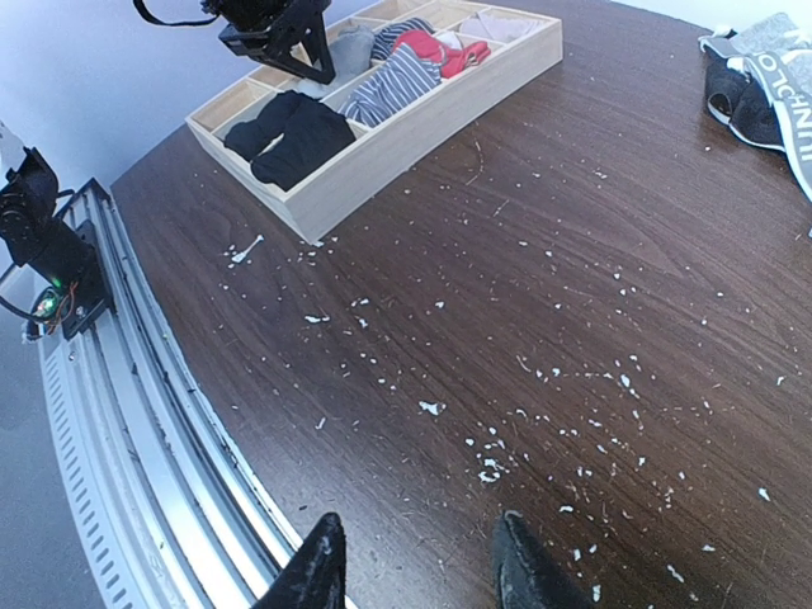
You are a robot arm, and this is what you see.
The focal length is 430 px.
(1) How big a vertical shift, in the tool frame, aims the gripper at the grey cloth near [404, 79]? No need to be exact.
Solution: 13 cm up
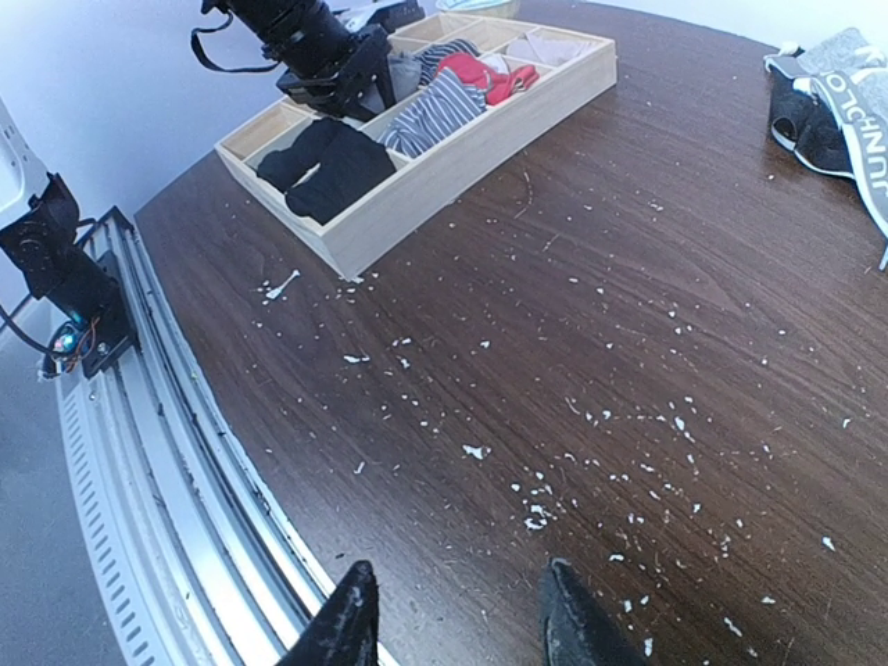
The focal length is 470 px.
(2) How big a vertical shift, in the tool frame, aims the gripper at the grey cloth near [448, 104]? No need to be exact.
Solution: 11 cm up
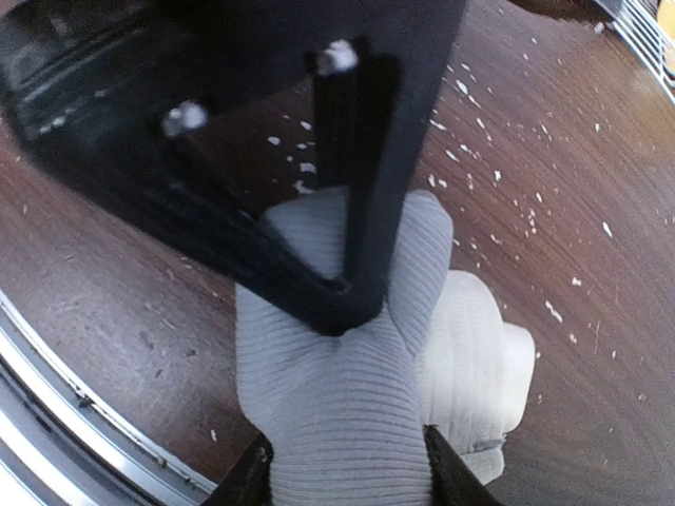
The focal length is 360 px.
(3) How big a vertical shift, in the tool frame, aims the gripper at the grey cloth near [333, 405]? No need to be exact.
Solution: 3 cm up
